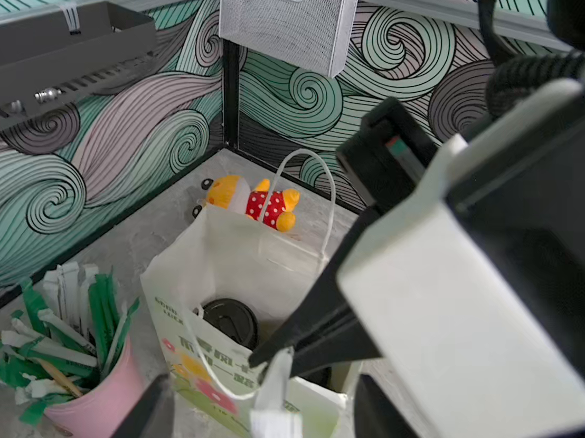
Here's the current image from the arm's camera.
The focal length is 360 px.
1. What's the remaining forward stroke to the bag at 232,258, in cm? Return JSON.
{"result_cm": 30.0}
2. How much should the hand move in the plane at right angles to the fingers to point right at the round pink cup, in cm? Return JSON. Positive means right and down.
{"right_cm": -18.3, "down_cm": 29.1}
3. side-to-side offset of the bag at 232,258 from fingertips
In cm, please. Return JSON. Count right as positive.
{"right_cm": -3.3}
4. How far forward must the end effector still travel before its fingertips draw level with the round pink cup, in cm? Return JSON.
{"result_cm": 17.5}
